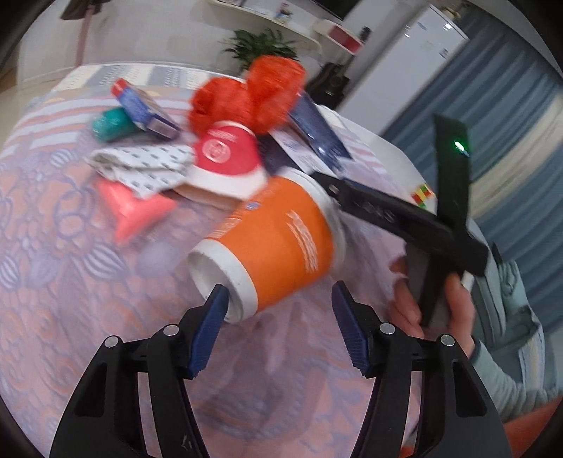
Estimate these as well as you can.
the orange paper cup near (282, 239) width, estimated	6.8 cm
the orange paper cup near (282, 239) depth value	13.4 cm
